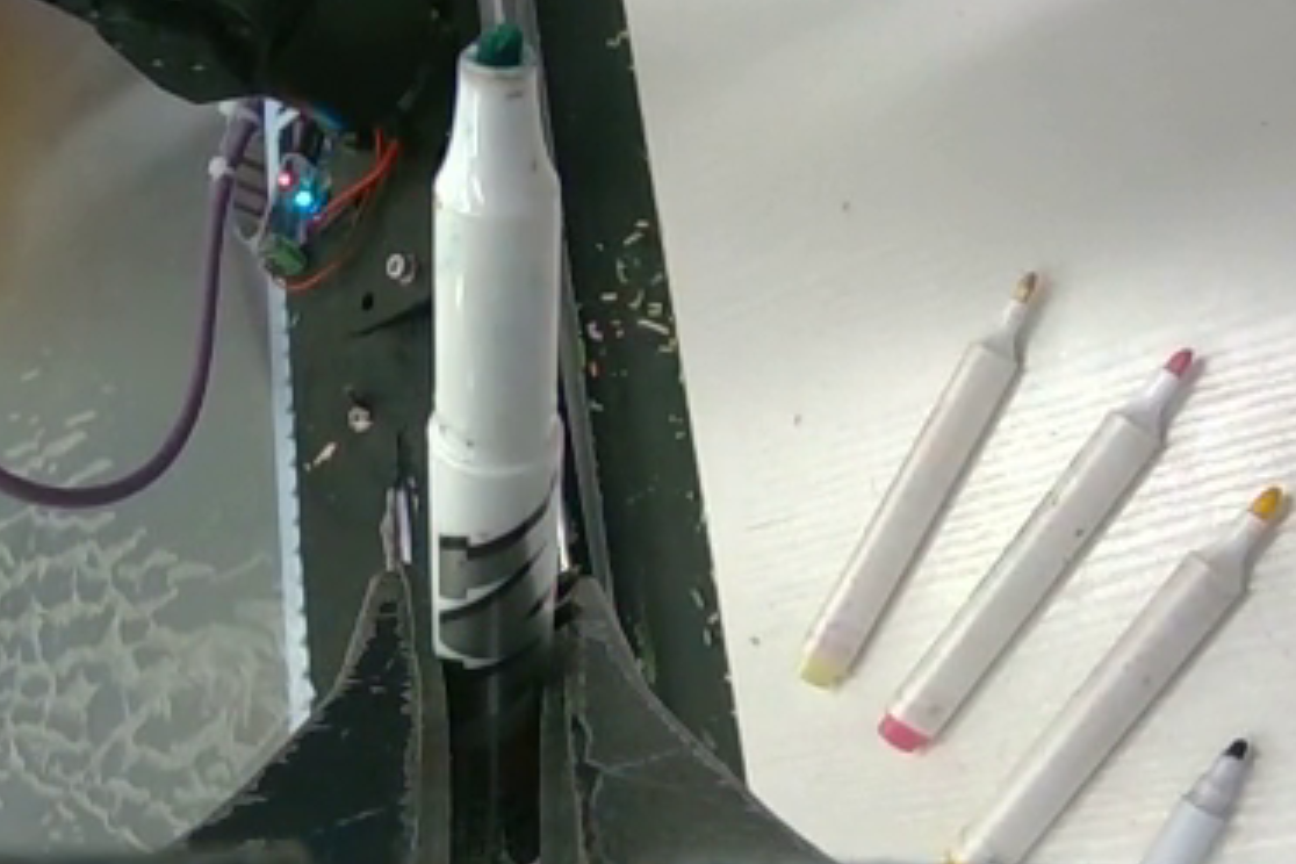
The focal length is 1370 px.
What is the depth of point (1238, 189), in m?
0.298
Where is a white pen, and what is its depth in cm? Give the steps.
Location: (1106, 468)
Edge pixels: (894, 743), (1193, 357)
Span in pixels = sqrt((1193 - 894)^2 + (743 - 357)^2) = 488 px
True span ≈ 11.1 cm
Distance from the camera = focal length * true span / span in pixels = 1370 * 11.1 / 488 = 31.2 cm
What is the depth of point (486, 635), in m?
0.115
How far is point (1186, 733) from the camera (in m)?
0.285
